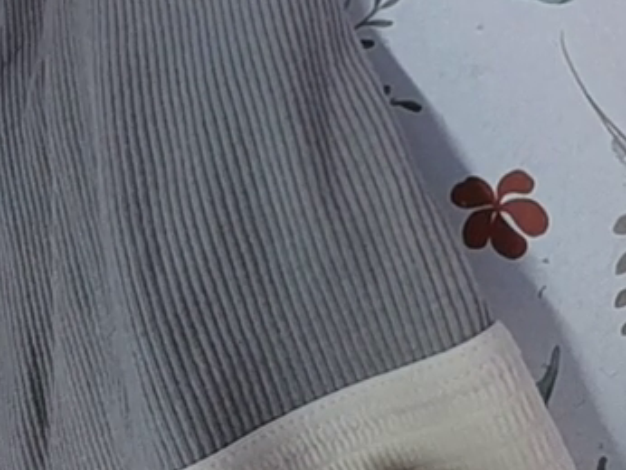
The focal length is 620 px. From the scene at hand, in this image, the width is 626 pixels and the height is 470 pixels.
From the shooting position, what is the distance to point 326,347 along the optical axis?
101mm

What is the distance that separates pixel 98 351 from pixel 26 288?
2.3 cm

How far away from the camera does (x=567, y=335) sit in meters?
0.10

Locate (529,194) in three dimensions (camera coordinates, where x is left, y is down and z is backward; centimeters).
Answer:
(-3.8, -0.7, -10.5)

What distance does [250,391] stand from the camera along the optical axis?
10.2 cm

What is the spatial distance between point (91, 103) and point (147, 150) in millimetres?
19

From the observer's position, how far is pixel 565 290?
3.99 inches

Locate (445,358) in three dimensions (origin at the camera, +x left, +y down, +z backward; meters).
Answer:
(-0.021, 0.020, -0.096)

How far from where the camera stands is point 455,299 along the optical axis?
9.7 centimetres

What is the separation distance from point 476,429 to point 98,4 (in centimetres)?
11.3

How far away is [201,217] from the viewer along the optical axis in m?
0.11

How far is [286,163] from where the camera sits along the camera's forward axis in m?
0.11

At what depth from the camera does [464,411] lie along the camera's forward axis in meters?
0.10

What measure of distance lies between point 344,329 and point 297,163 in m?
0.03

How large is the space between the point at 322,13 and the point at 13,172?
0.245ft

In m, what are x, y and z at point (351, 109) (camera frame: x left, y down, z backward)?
(-0.007, -0.022, -0.108)

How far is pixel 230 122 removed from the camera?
110mm

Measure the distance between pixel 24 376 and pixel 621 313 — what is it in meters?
0.12
